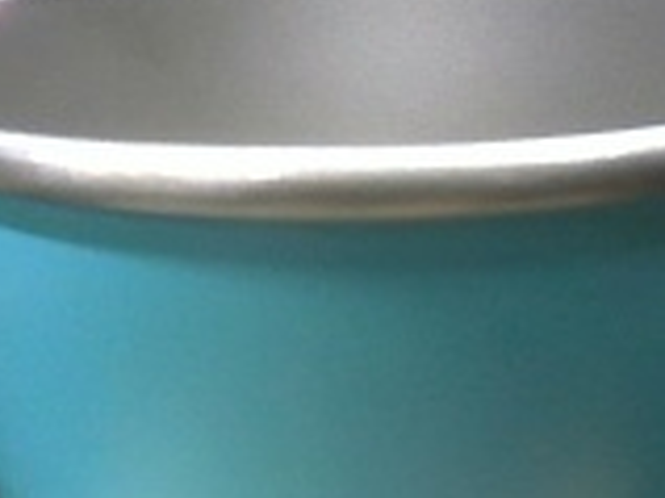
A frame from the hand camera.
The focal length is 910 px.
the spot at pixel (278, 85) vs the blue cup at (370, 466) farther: spot at pixel (278, 85)
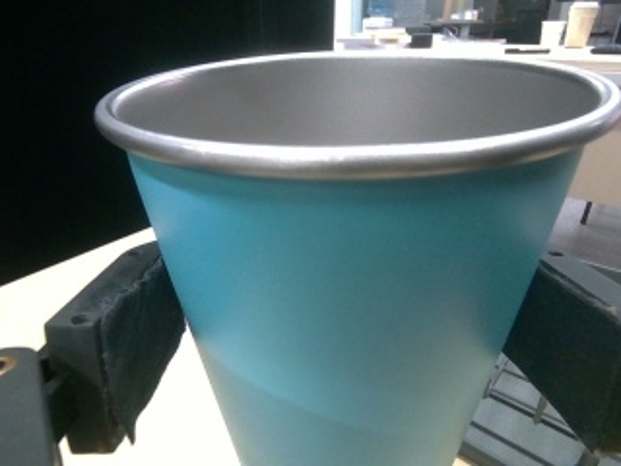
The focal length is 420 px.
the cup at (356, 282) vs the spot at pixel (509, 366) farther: spot at pixel (509, 366)
